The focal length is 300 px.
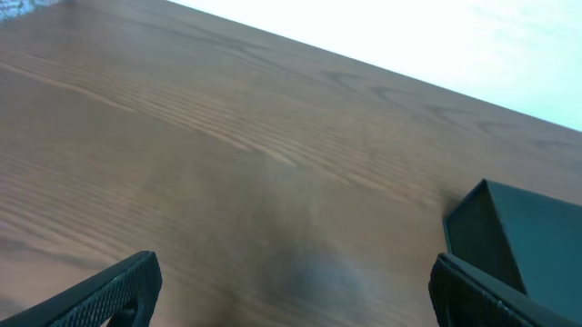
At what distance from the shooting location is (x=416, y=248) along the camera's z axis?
325 millimetres

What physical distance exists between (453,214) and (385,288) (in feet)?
0.42

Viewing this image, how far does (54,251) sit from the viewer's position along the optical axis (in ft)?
0.82

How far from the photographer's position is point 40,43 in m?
0.44

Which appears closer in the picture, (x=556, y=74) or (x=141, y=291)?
(x=141, y=291)

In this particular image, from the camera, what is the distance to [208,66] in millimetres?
486

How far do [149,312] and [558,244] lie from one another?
32.5 cm

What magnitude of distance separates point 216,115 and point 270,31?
33.4 centimetres

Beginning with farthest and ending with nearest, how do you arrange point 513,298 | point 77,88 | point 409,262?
point 77,88 → point 409,262 → point 513,298

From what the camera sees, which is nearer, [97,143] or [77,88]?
[97,143]

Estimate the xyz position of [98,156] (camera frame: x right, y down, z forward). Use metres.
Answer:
(-0.215, -0.009, 0.323)

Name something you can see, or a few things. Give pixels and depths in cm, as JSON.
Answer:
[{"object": "wood-grain table", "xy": [228, 136], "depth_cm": 38.5}, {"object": "dark teal container", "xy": [532, 231], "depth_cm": 26.2}]

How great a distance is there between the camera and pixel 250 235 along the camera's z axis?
0.30 m

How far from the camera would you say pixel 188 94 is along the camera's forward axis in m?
0.43

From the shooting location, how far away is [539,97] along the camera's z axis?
61.6 cm

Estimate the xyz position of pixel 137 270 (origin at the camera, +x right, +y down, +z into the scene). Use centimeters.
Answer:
(-4.4, 3.0, 8.3)

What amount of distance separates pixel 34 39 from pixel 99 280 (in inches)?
21.64

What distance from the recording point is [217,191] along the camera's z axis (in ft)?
1.06
